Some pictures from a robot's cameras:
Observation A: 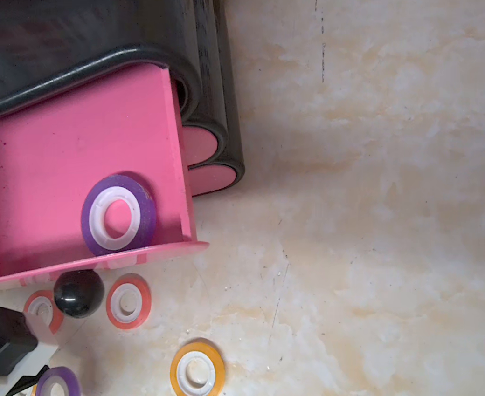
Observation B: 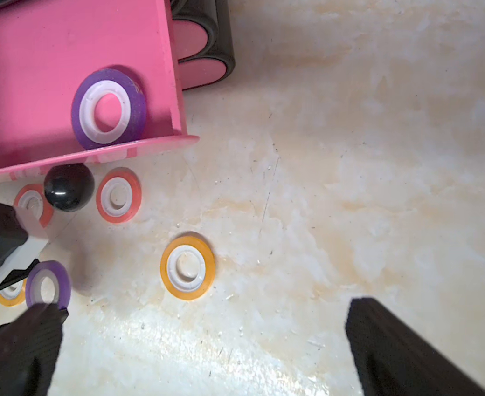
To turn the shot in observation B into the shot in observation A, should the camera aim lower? no
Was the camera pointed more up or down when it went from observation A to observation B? down
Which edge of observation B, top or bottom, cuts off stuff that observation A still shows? top
